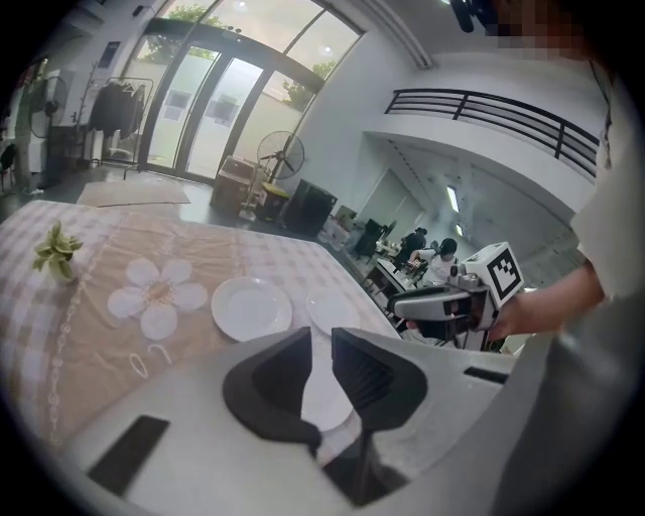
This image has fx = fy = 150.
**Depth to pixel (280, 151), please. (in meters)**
2.12 meters

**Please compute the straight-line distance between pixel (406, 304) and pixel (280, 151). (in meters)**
2.66 meters

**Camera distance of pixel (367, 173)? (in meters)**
3.36 meters

